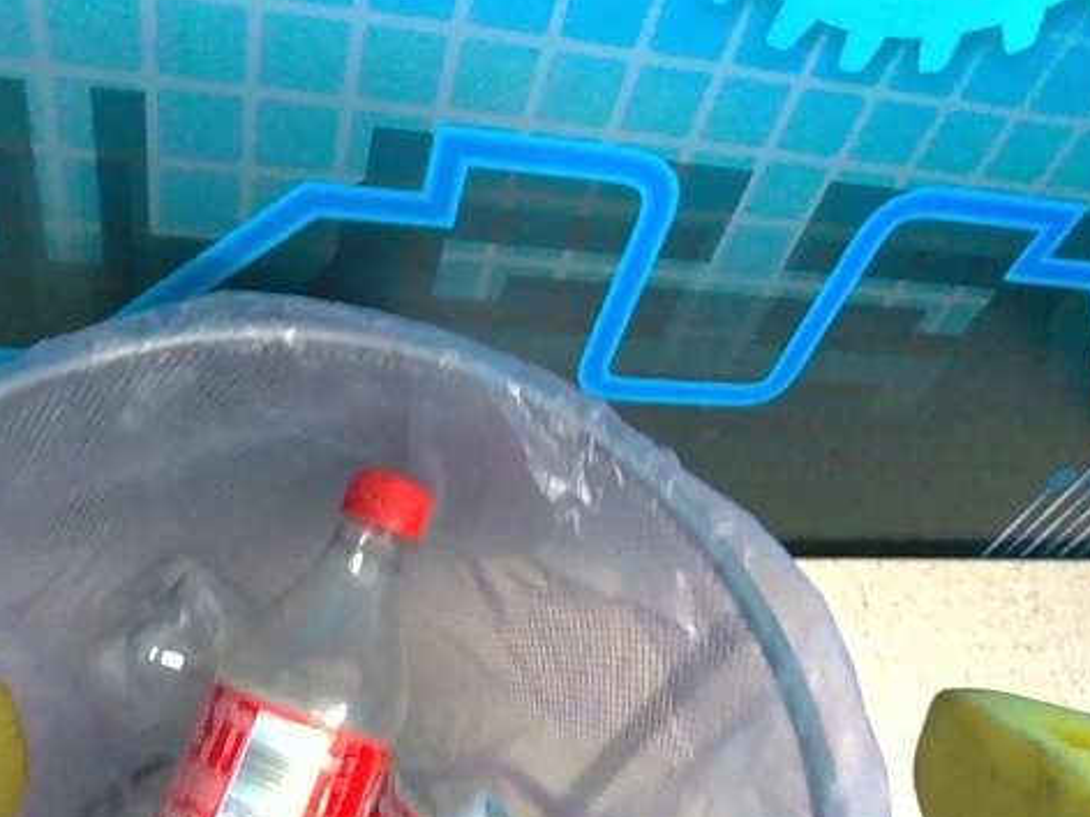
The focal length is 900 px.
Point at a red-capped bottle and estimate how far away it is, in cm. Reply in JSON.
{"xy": [262, 815], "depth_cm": 25.6}
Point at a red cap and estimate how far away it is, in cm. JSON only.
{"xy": [386, 499], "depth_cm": 30.1}
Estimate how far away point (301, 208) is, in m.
0.389
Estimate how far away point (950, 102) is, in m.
0.395
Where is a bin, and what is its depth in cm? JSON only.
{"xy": [631, 670], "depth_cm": 29.8}
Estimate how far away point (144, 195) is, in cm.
37.3
